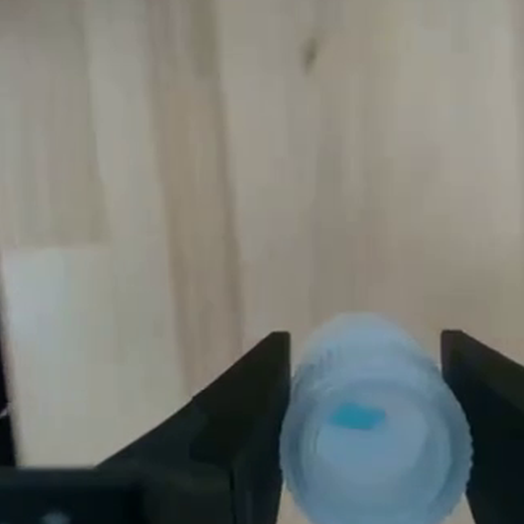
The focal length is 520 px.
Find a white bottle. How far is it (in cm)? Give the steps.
Location: (376, 435)
Opposite edges: (287, 411), (469, 454)
Size in the image = sqrt((469 - 287)**2 + (454 - 411)**2) = 187 px
Actual size ~ 2.9 cm
Distance from the camera = focal length * actual size / size in the image = 520 * 2.9 / 187 = 8.1 cm
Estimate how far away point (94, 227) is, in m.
0.180
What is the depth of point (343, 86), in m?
0.163
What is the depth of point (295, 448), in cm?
8.1
